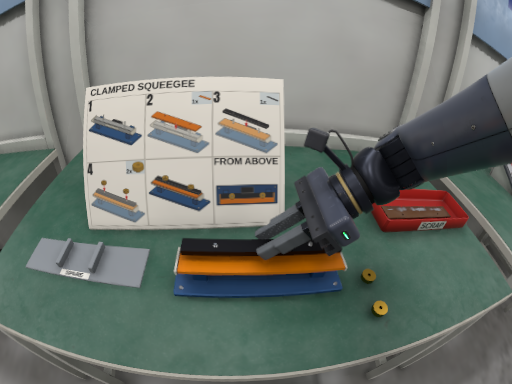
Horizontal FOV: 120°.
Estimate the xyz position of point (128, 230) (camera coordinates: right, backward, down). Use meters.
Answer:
(-0.262, -0.451, 0.079)

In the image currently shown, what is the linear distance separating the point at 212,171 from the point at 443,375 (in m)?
1.574

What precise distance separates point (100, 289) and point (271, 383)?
94.0cm

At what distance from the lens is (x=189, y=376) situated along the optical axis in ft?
0.833

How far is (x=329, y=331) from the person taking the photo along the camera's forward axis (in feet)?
1.047

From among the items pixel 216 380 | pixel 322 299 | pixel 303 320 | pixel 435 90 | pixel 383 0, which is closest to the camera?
pixel 216 380

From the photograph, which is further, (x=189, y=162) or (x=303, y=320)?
(x=189, y=162)

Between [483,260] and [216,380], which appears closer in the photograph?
[216,380]

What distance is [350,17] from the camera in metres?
0.599

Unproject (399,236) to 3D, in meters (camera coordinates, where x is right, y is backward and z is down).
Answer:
(0.334, -0.495, 0.104)

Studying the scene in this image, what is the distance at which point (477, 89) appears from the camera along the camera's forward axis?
0.112 meters

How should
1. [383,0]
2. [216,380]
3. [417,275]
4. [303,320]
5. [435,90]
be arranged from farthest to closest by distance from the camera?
[435,90] → [383,0] → [417,275] → [303,320] → [216,380]

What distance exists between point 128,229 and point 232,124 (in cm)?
30.1

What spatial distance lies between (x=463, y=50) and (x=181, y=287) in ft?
3.888

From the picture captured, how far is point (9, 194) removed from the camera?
48.2cm

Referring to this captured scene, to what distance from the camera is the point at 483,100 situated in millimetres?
106

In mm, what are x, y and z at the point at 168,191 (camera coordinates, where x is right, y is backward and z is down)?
(-170, -454, -1)

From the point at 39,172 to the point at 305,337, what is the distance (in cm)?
94.9

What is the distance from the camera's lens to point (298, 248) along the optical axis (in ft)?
1.134

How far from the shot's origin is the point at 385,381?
0.834 m

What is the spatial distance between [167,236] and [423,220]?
1.889ft

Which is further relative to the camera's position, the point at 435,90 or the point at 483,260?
the point at 435,90

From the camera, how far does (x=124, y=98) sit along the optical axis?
41.5 centimetres
